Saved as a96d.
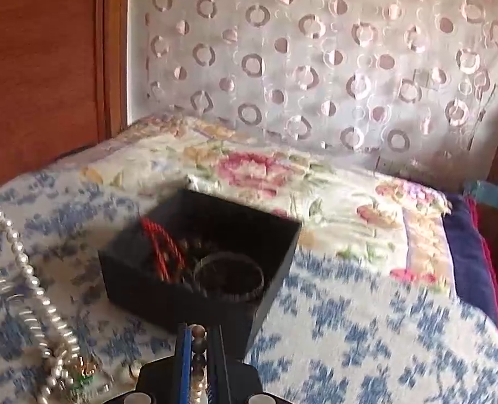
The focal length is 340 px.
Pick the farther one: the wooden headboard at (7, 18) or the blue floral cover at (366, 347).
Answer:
the wooden headboard
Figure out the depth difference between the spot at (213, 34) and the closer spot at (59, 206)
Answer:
1.58 m
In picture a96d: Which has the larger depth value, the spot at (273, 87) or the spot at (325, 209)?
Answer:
the spot at (273, 87)
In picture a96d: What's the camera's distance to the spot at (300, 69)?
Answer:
1.94 m
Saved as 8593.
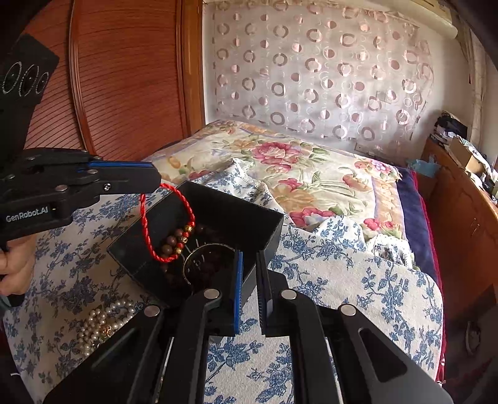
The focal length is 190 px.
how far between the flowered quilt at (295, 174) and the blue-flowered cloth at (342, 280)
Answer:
0.74 m
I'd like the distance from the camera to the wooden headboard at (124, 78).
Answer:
0.64 m
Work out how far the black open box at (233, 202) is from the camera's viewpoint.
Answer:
0.20 m
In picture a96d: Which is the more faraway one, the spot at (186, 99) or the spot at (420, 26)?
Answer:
the spot at (186, 99)
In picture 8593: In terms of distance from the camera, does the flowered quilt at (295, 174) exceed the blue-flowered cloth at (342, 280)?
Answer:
yes
